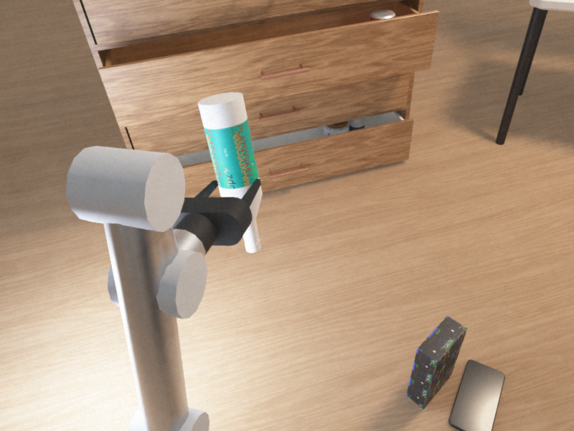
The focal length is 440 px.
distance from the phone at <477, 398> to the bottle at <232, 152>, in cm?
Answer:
Around 65 cm.
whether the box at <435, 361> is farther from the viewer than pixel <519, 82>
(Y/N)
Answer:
N.
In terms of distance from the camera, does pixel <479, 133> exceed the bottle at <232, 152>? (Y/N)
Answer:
Y.
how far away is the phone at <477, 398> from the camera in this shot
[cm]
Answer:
Around 84 cm.
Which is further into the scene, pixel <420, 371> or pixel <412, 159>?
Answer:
Pixel <412, 159>.
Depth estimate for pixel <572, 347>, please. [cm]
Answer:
Around 92 cm.
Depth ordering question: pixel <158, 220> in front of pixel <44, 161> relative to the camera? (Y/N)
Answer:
Y.
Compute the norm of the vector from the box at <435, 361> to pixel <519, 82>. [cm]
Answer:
Around 99 cm.
